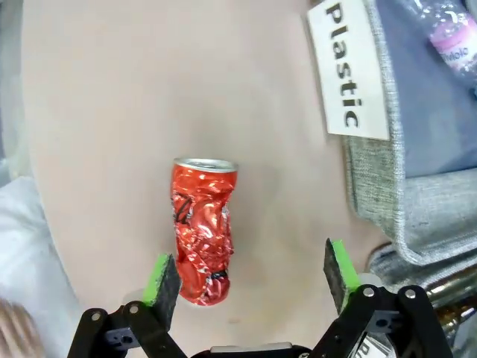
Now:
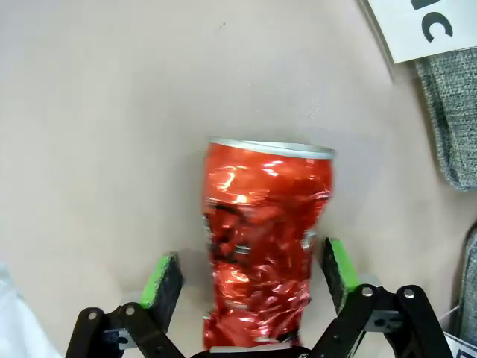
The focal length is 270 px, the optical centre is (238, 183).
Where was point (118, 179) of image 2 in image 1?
[149, 166]
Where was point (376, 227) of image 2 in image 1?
[297, 228]
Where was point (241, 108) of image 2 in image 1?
[229, 143]
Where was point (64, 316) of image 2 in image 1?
[81, 250]
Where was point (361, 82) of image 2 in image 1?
[304, 140]
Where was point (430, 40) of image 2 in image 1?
[346, 126]
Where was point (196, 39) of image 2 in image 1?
[212, 96]
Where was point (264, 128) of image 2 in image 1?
[240, 157]
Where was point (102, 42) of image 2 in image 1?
[155, 81]
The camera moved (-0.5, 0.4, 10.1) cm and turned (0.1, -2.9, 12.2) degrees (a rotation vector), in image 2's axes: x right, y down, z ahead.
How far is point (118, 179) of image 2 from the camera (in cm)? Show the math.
Match in image 1: (149, 166)
Lens distortion: too large to triangulate
Estimated depth ≈ 13.6 cm
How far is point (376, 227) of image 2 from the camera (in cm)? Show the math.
Match in image 1: (297, 228)
Lens distortion: too large to triangulate
Estimated depth ≈ 14.1 cm
